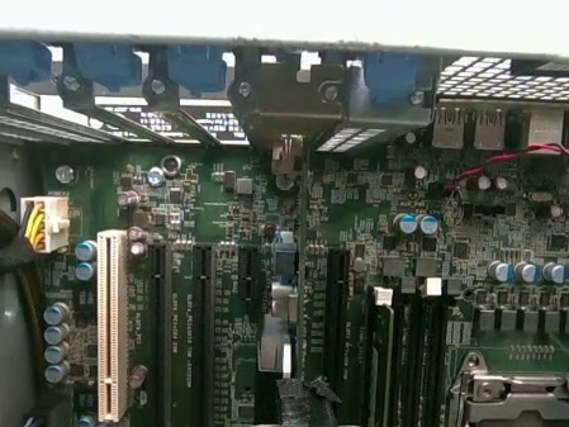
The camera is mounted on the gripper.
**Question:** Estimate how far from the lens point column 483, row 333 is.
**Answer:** Around 23.4 centimeters.

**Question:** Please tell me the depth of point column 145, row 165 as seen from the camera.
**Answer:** Around 22.7 centimeters.

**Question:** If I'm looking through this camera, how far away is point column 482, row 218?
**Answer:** Around 23.1 centimeters.

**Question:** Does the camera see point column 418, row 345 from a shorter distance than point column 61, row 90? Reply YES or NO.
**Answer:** NO.

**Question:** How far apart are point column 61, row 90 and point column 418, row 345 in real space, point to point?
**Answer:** Around 18.5 centimeters.

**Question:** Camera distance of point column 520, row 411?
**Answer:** Around 23.1 centimeters.

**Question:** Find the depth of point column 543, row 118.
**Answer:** Around 20.2 centimeters.

